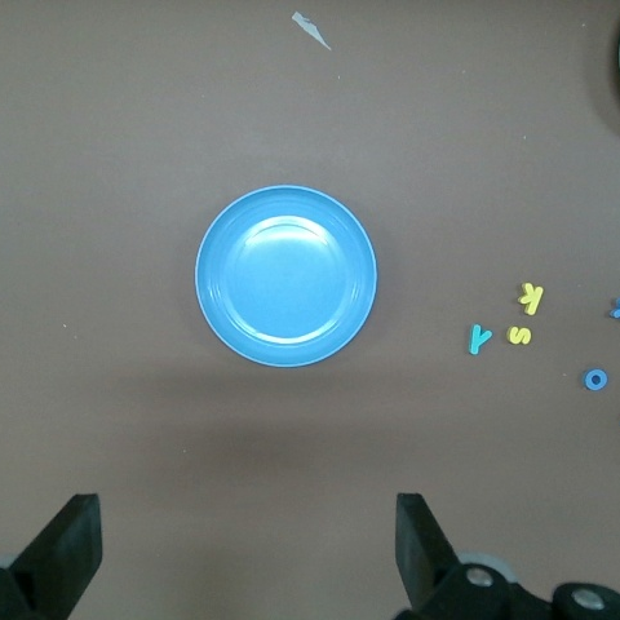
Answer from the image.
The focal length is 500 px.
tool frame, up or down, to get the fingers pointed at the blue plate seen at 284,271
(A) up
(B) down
(A) up
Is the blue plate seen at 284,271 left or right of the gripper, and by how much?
1.3 cm right
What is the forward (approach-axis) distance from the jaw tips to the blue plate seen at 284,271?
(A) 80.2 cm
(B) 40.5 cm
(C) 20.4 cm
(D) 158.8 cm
(B) 40.5 cm
